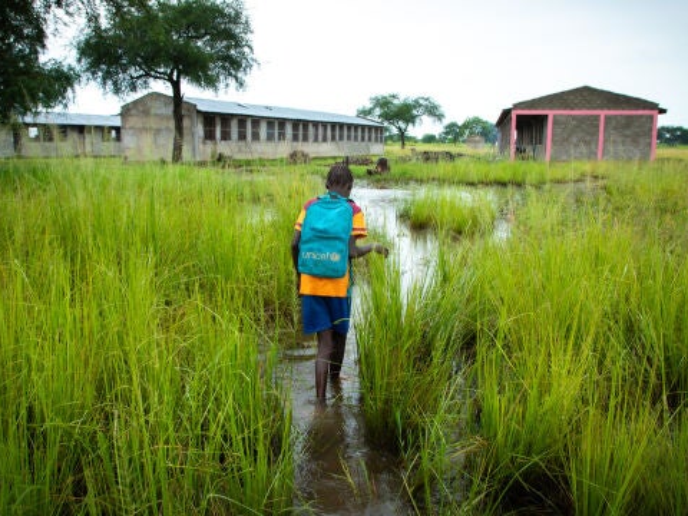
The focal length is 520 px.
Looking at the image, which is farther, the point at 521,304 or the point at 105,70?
the point at 105,70

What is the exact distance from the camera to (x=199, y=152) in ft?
96.7

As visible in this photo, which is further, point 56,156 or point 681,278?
point 56,156

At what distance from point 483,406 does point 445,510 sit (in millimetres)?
478

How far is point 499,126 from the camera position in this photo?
40207 mm

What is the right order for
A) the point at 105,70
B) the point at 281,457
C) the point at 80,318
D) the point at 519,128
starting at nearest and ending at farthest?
the point at 281,457 → the point at 80,318 → the point at 105,70 → the point at 519,128

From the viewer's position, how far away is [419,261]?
623cm

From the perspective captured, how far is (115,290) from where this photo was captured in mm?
2503

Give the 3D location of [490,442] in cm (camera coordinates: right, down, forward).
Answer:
(61, 77, 218)

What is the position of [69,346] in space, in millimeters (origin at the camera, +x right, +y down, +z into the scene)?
(-1088, 350, 2037)

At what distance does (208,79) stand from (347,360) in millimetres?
25128

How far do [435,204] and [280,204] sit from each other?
144 inches

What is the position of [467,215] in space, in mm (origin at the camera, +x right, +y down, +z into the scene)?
(1913, -652, 8033)

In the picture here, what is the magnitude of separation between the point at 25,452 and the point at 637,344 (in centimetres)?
287

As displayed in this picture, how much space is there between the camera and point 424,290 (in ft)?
12.4

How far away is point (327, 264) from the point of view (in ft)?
9.44

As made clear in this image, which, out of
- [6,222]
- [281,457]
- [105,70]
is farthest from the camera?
[105,70]

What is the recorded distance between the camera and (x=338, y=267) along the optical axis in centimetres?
288

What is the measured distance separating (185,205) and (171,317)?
2.38m

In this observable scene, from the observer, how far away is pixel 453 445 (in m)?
2.10

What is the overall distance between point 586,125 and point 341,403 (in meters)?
26.1

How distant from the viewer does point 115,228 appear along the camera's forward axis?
3.90 m

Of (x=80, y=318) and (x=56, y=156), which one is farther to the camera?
(x=56, y=156)
